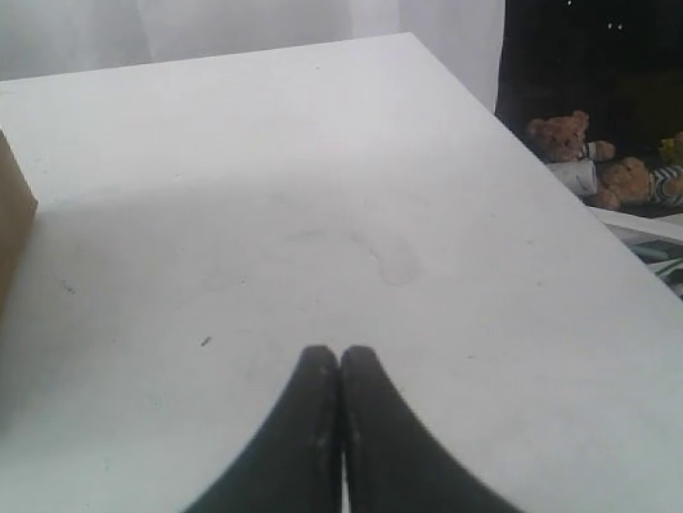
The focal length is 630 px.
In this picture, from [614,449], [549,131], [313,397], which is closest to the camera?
[313,397]

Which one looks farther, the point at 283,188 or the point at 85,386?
the point at 283,188

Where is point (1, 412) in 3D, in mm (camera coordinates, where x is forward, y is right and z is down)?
(313, -166, 76)

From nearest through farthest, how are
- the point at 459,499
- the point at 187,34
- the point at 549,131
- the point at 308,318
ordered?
the point at 459,499
the point at 308,318
the point at 187,34
the point at 549,131

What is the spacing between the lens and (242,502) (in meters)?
0.07

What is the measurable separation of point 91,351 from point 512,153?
0.34m

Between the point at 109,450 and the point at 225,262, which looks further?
the point at 225,262

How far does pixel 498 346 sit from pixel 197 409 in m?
0.16

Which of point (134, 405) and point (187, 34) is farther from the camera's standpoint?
point (187, 34)

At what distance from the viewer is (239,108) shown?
580 mm

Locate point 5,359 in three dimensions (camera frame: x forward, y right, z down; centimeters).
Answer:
(34.0, -17.9, 5.5)

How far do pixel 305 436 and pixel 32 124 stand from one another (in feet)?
1.87

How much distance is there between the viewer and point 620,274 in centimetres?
38.1

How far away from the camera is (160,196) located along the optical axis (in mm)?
466

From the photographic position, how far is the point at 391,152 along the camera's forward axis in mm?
506

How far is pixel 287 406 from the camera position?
0.310 ft

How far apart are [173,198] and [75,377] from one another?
0.17m

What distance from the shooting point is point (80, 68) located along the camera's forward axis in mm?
726

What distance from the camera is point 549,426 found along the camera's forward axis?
0.984 ft

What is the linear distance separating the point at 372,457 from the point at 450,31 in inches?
31.13

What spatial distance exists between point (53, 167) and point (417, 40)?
1.355ft

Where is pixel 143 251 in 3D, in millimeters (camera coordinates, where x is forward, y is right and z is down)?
(413, -129, -3)

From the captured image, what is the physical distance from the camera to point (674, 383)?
0.32m
